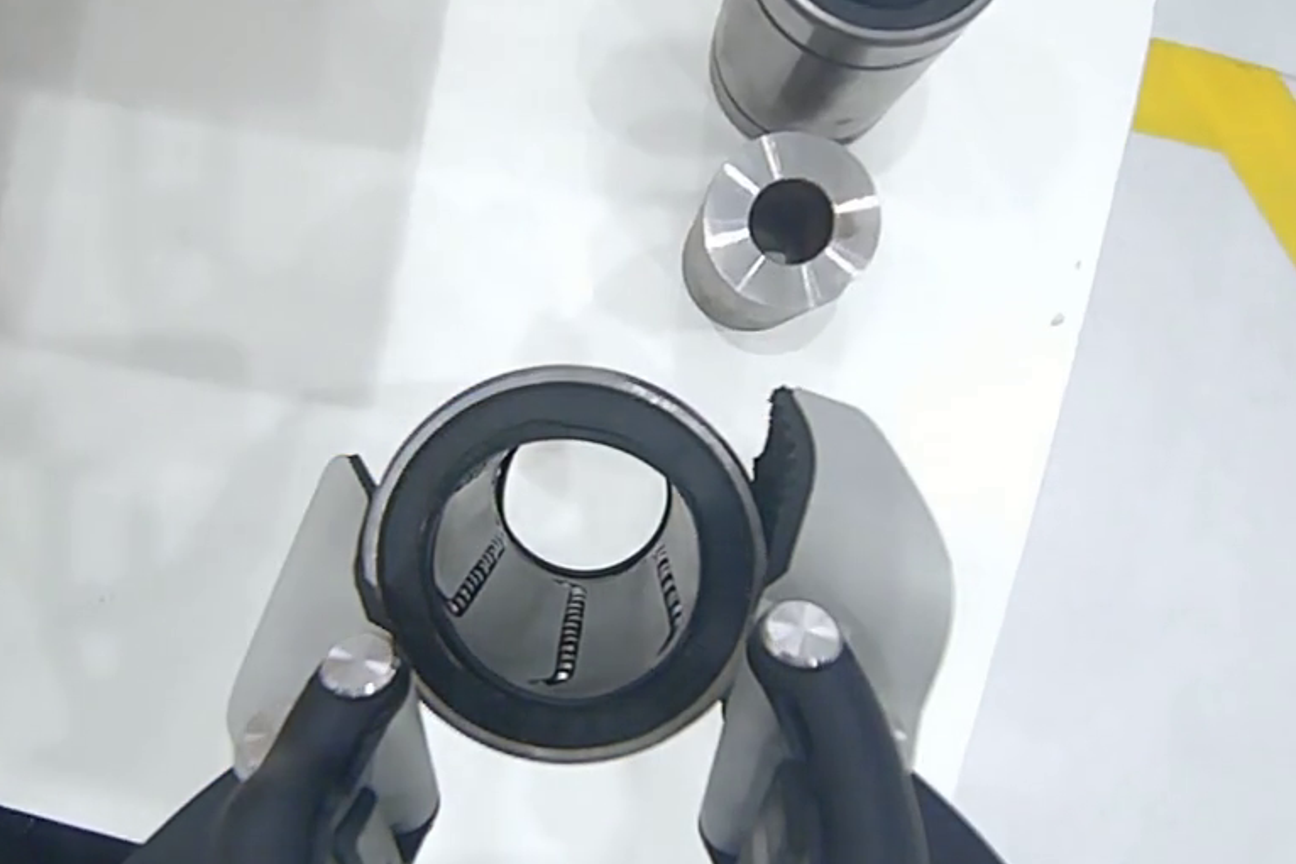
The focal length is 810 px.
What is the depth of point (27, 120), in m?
0.226
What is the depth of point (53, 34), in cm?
22.4
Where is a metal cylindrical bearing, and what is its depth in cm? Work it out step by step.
Location: (538, 658)
Edges: (464, 392), (676, 731)
Apparent span = √((676 - 464)² + (731 - 392)²) = 400 px
Real span ≈ 4.7 cm
Distance = focal length · real span / apparent span = 810 · 4.7 / 400 = 9.5 cm
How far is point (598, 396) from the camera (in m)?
0.098
